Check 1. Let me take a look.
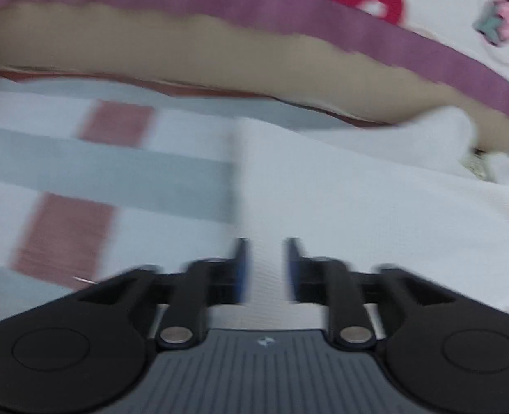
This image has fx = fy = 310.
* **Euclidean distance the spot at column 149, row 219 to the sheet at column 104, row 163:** 6.8 cm
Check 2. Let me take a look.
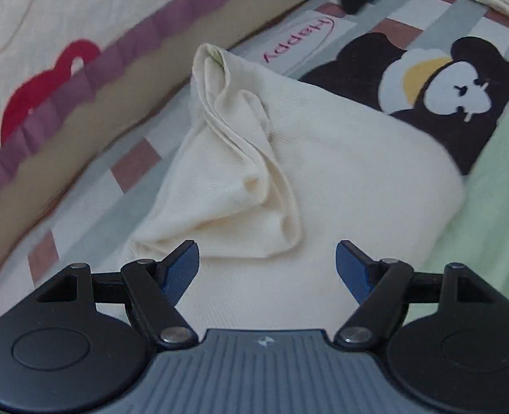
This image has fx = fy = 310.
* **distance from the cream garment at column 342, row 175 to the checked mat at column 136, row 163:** 27.2 cm
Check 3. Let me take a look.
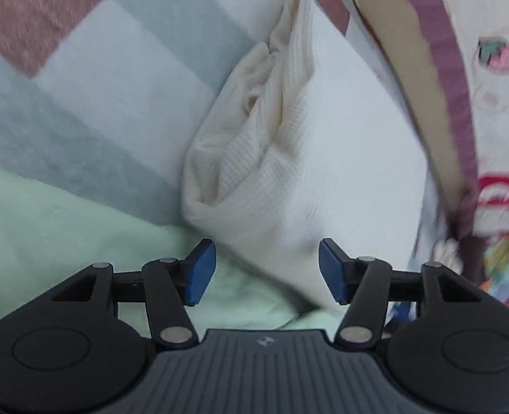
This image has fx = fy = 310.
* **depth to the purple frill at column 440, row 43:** 34.3 cm
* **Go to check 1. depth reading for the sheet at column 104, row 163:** 22.6 cm
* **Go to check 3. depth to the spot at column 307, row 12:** 16.1 cm
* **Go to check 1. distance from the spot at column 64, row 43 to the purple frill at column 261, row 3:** 23.3 cm
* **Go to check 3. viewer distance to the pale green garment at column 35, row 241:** 10.2 cm
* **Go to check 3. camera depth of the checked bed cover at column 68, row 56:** 10.9 cm
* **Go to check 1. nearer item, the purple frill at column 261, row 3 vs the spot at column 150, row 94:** the purple frill at column 261, row 3
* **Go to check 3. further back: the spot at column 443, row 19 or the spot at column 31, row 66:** the spot at column 443, row 19
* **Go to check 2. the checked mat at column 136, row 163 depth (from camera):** 39.1 cm
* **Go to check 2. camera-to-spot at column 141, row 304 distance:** 7.6 cm
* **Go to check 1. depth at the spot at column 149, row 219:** 20.7 cm
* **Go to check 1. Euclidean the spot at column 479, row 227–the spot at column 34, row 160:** 41.1 cm
